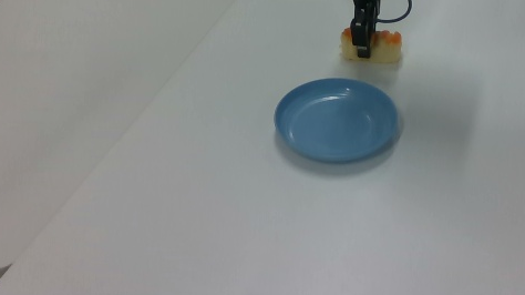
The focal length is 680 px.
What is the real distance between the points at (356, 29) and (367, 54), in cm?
8.9
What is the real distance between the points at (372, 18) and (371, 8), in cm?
1.8
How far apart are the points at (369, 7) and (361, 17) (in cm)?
2.5
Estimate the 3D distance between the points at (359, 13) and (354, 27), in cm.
2.7
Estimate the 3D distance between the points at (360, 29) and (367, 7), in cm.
4.0
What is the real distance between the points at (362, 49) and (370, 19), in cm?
6.0
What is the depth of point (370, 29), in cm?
117.6
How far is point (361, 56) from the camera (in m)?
1.211
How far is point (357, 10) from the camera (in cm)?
114.8
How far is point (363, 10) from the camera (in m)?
1.148
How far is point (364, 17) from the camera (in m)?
1.150
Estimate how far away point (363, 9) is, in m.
1.145
